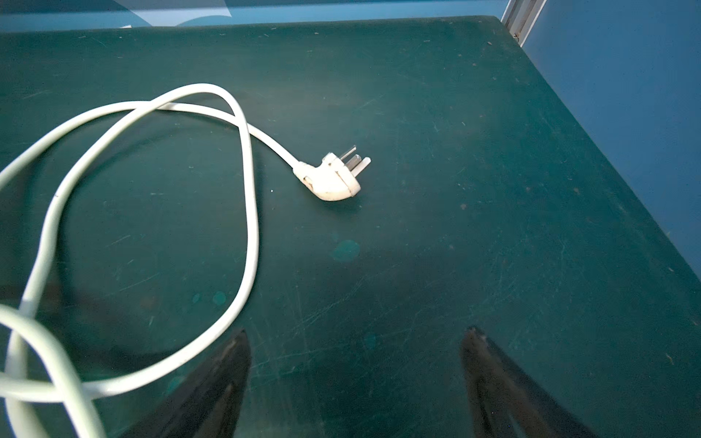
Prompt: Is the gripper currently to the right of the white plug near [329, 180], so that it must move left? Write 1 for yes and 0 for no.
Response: 1

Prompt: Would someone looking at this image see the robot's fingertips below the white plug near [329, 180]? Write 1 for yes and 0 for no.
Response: 1

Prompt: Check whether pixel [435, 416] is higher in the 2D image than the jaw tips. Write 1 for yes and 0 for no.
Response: 0

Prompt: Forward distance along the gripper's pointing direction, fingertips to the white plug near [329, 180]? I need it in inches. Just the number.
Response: 4.1

